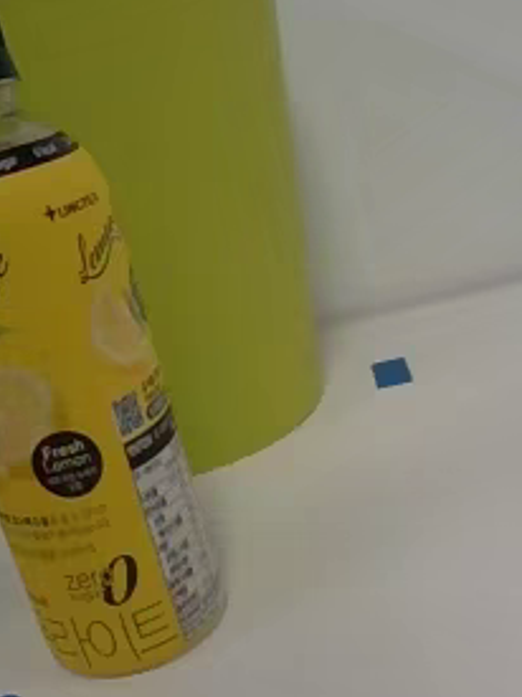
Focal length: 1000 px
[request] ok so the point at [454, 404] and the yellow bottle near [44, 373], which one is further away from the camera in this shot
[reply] The point at [454, 404].
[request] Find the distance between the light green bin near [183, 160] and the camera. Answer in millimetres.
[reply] Roughly 418 millimetres.
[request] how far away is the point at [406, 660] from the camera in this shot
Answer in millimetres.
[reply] Roughly 298 millimetres.
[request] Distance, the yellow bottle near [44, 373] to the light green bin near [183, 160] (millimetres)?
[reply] Roughly 157 millimetres.
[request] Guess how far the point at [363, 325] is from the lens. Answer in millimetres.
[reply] Roughly 611 millimetres.
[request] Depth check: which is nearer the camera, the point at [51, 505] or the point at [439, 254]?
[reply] The point at [51, 505].
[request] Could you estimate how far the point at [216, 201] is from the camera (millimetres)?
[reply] Roughly 430 millimetres.
